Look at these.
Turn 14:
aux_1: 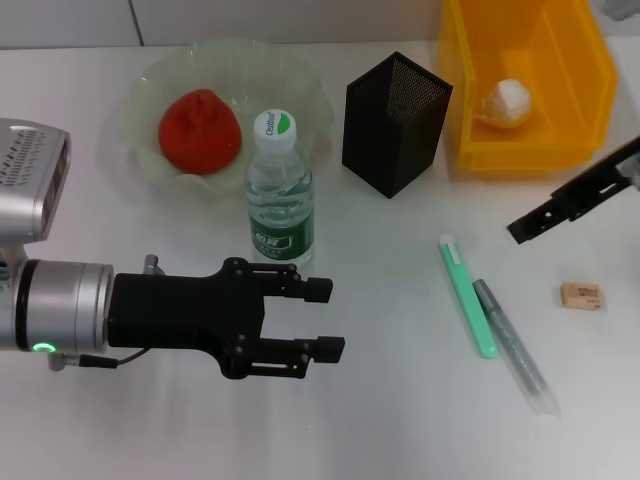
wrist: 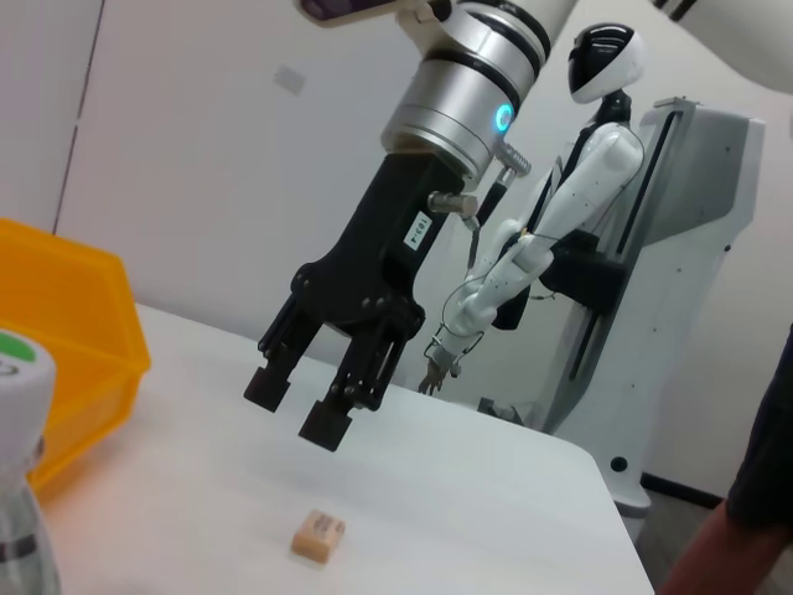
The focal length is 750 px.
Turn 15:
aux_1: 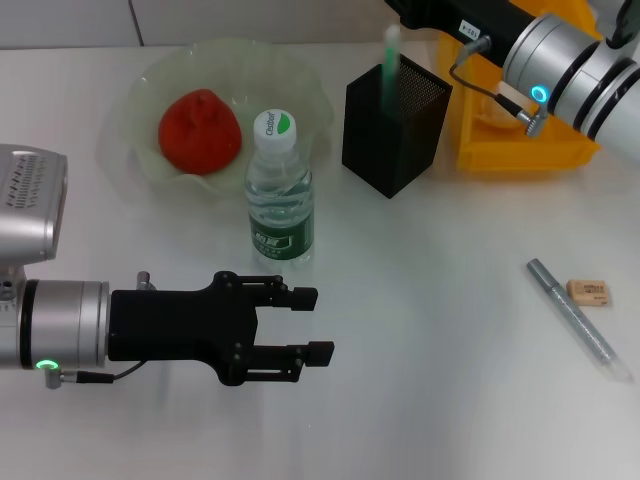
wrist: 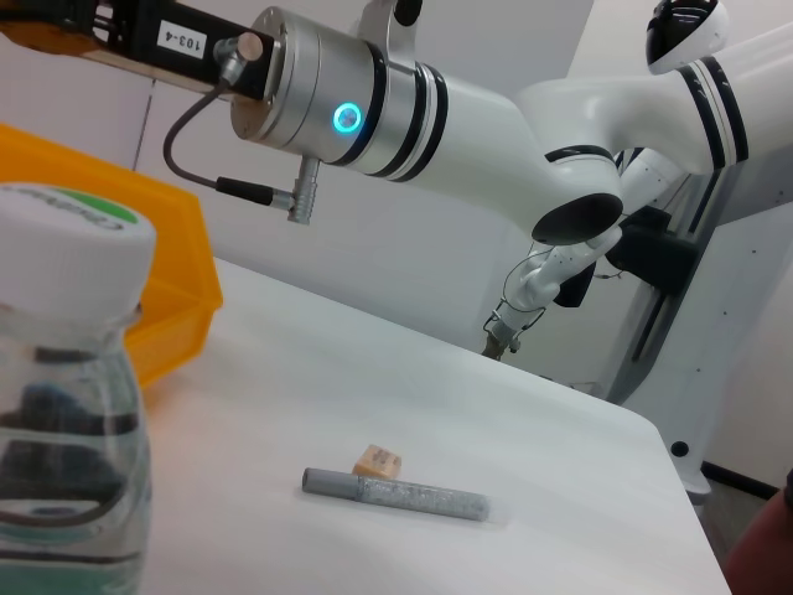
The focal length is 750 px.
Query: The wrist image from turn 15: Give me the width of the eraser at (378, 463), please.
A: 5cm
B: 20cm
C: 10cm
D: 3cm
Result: D: 3cm
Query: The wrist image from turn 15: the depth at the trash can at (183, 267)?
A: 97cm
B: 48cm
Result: B: 48cm
